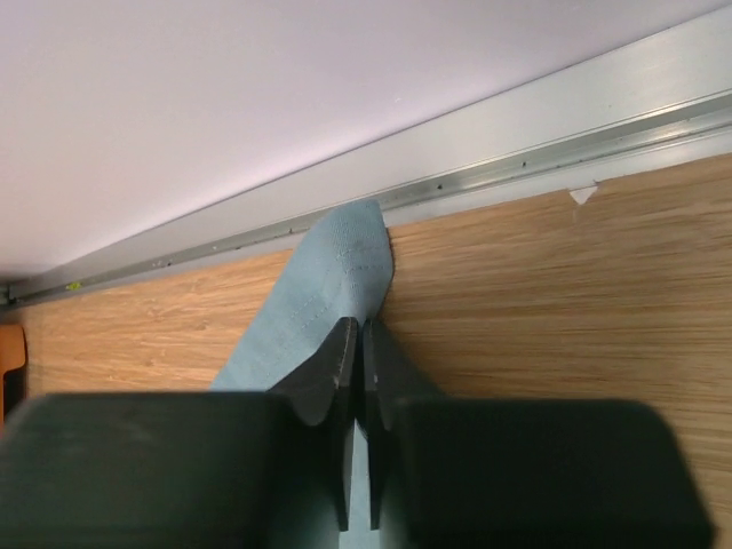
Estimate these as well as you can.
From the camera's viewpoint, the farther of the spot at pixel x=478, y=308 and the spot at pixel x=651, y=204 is the spot at pixel x=478, y=308.
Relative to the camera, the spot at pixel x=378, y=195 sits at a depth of 17.6 cm.
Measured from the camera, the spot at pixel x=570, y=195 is 11.2 cm away.
